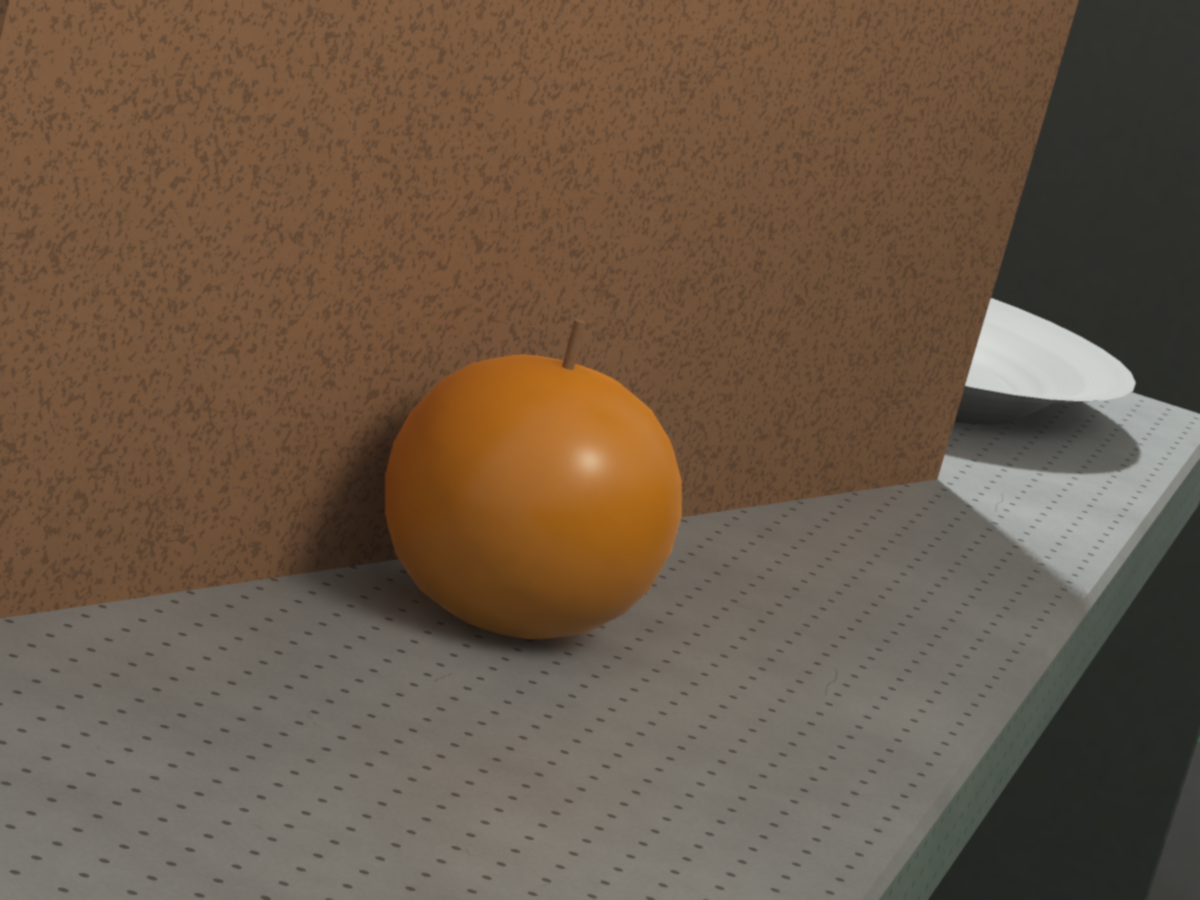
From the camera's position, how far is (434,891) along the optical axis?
692 mm

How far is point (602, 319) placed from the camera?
2.971ft

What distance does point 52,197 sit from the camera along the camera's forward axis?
73.7 centimetres

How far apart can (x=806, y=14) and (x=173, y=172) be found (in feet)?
0.707

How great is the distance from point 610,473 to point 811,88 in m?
0.163

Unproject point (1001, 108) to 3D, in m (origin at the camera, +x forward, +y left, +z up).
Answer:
(1.024, -0.101, 0.086)

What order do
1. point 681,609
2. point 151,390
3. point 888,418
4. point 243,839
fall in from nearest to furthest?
1. point 243,839
2. point 151,390
3. point 681,609
4. point 888,418

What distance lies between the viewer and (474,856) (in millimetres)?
713

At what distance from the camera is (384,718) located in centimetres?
77.1

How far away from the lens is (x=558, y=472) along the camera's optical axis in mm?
811

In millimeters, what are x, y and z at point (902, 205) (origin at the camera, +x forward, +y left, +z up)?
(1000, -74, 60)

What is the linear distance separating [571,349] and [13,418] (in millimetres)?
131

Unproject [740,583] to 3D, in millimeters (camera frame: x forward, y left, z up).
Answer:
(925, -32, -30)

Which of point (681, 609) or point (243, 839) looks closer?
point (243, 839)

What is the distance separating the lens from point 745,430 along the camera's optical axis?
976 millimetres

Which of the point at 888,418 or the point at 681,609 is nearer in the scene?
the point at 681,609

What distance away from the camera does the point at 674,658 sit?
2.809 feet

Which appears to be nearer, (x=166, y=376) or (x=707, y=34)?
(x=166, y=376)

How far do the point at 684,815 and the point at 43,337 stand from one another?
0.149 m

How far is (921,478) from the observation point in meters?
1.062

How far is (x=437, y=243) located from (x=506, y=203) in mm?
23

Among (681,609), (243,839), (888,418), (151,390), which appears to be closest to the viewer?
(243,839)

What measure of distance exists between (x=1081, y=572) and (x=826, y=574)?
0.093 m
